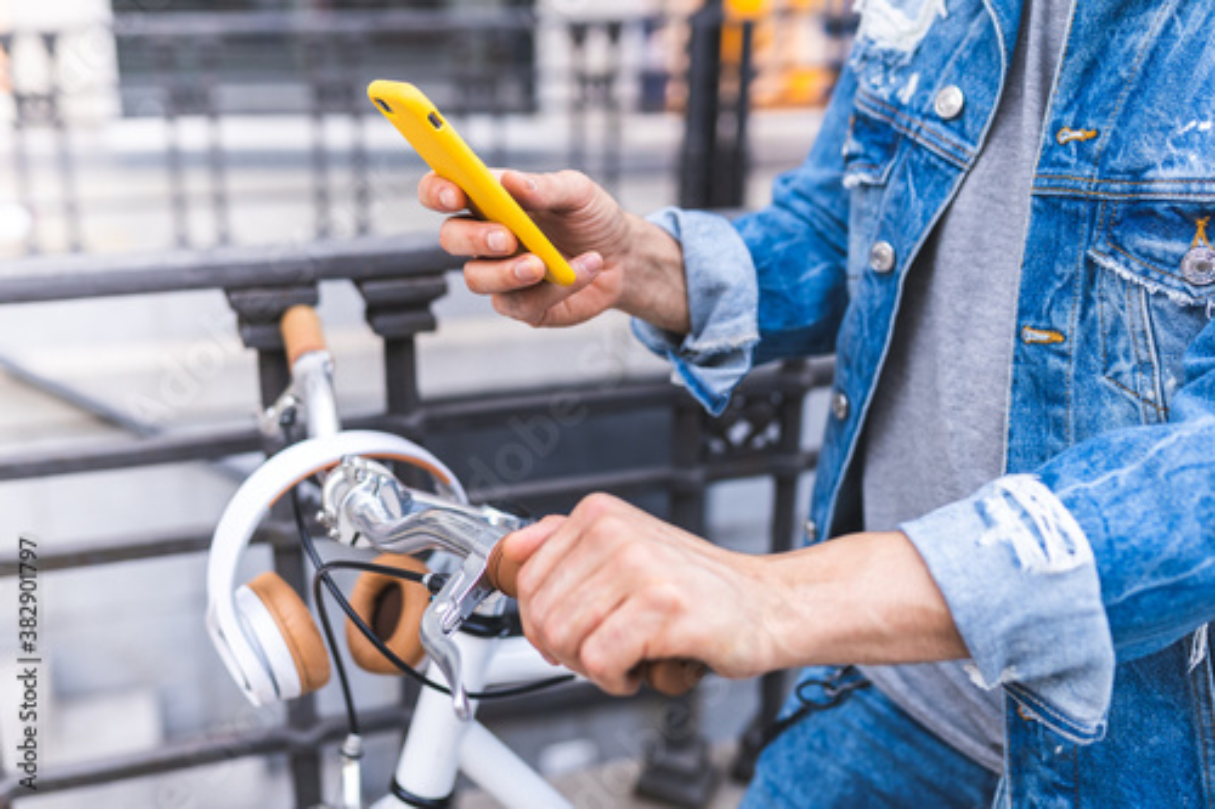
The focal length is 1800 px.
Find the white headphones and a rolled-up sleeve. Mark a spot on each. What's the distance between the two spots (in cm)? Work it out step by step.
White headphones: at (268, 601), depth ≈ 113.1 cm
Rolled-up sleeve: at (1024, 601), depth ≈ 94.0 cm
Gap across the image ≈ 43.1 cm
Depth gap = 113.1 − 94.0 = 19.1 cm
Straight-line distance = √(gap across the image² + depth gap²) = √(43.1² + 19.1²) = 47.1 cm
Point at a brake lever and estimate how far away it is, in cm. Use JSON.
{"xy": [419, 530], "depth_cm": 107.4}
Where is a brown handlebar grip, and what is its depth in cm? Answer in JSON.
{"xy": [647, 669], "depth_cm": 93.3}
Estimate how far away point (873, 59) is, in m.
1.239
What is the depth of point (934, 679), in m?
1.276
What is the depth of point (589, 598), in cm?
92.5
